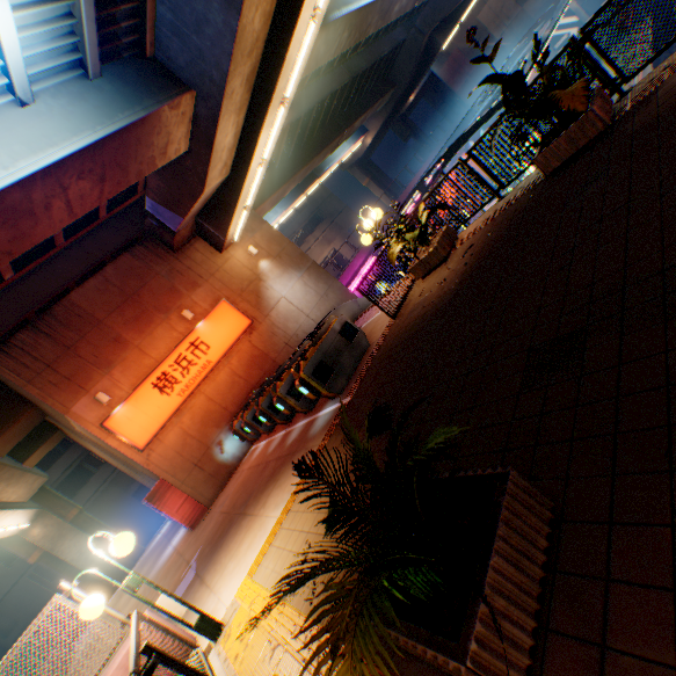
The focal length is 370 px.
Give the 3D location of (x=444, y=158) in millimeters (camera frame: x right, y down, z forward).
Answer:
(5819, -9727, 20298)

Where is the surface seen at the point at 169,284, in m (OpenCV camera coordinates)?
(-7.06, -2.22, 15.85)

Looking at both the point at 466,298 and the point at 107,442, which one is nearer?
the point at 466,298

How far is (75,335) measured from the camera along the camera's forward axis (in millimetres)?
13613

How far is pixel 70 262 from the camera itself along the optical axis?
14.5 metres

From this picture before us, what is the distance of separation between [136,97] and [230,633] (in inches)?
444

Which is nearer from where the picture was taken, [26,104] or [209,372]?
[26,104]

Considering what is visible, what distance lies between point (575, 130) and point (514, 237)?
5.93 feet

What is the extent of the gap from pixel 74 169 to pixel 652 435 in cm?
1076

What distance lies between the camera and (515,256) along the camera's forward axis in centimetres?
544

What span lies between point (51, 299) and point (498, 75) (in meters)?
15.5

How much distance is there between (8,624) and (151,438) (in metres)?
29.4

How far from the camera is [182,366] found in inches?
576

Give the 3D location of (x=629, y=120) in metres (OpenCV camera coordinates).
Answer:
(4.16, -3.11, 5.30)

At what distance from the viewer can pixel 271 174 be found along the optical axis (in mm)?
25481

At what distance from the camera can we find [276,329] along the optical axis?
56.6 ft

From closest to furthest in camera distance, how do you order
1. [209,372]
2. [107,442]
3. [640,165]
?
[640,165], [107,442], [209,372]

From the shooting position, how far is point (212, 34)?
8857 millimetres

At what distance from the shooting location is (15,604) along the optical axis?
89.3ft

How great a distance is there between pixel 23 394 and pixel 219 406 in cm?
759

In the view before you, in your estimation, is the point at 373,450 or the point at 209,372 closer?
the point at 373,450

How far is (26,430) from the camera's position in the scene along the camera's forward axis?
52.0ft

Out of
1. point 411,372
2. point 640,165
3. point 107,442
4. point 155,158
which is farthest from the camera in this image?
point 107,442
